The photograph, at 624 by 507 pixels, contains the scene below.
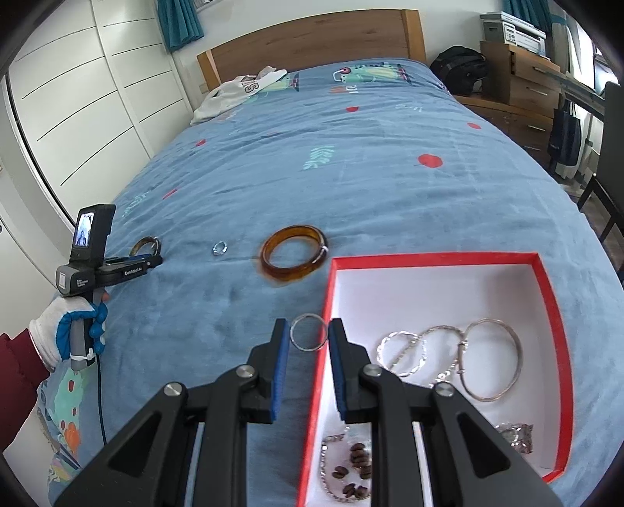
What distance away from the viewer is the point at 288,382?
0.555 feet

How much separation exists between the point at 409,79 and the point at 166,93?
5.409ft

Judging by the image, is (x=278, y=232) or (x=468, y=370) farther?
(x=278, y=232)

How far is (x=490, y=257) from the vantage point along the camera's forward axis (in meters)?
0.170

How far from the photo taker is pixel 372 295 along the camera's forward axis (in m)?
0.209

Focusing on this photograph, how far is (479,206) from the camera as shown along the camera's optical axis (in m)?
0.250

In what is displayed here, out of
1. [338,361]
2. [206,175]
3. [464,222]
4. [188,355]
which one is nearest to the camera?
[338,361]

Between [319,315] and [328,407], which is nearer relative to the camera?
[328,407]

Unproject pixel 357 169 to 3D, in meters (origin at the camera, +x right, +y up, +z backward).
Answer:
(0.072, 0.135, -0.364)

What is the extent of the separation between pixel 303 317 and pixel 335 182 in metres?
0.221

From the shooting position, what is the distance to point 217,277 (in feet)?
0.874

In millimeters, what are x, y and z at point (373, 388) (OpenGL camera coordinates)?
(21, -46, -71)

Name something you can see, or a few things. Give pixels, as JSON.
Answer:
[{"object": "silver chain", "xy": [406, 351]}, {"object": "brown-bead bracelet", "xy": [351, 472]}, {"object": "wooden dresser", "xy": [519, 74]}, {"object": "red-edged white box", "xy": [546, 297]}, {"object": "thin silver ring", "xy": [309, 338]}, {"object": "amber bangle", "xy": [293, 257]}]

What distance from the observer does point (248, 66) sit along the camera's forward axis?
1.261 m

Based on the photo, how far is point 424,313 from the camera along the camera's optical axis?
0.613 feet

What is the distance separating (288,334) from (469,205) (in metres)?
0.279

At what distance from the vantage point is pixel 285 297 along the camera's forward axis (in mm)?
225

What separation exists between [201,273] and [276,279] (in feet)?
0.351
